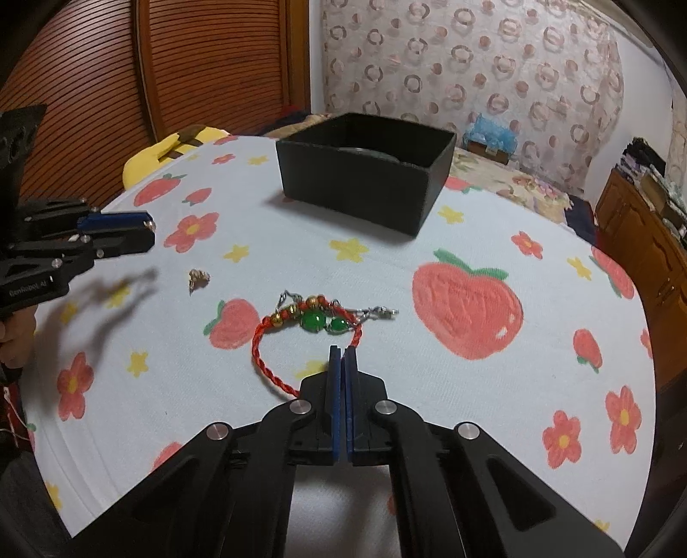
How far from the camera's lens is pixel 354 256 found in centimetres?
18.1

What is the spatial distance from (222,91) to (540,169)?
6.629ft

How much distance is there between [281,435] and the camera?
6.6cm

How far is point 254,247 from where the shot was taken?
188mm

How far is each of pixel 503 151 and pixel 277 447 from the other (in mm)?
1958

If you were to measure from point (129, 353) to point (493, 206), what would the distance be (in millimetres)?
335

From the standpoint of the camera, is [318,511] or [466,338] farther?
[466,338]

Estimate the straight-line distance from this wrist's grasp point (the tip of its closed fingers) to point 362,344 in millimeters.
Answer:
15

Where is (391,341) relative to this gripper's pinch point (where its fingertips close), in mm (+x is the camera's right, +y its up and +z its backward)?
(25, 9, -10)

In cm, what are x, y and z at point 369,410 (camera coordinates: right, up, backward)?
(0.9, -3.9, -8.0)

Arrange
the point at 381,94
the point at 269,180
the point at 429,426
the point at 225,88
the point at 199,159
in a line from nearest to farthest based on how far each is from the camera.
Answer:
the point at 429,426 → the point at 269,180 → the point at 199,159 → the point at 225,88 → the point at 381,94

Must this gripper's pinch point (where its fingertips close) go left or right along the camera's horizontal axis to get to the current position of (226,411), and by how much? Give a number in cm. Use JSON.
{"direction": "left", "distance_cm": 5.9}

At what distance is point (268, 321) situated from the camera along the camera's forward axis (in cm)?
14.3

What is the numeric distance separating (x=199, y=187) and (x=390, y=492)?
0.330 m

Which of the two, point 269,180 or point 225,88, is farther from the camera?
point 225,88

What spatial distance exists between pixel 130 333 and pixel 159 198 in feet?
0.658

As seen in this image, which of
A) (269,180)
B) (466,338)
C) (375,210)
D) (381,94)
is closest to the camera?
(466,338)

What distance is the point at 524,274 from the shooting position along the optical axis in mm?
170

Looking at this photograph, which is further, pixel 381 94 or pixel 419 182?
pixel 381 94

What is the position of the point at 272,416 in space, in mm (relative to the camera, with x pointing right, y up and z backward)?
(-21, -39, -73)

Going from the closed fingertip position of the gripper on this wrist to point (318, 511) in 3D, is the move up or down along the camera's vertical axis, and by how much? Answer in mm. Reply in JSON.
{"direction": "down", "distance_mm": 59}

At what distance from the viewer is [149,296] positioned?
15.9 cm

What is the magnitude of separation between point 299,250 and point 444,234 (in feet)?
0.372

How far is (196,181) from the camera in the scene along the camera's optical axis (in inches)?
10.81

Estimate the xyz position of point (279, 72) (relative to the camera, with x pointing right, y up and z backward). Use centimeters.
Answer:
(-30.3, 105.1, -93.1)

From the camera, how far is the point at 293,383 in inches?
4.90

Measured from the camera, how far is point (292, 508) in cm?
8.4
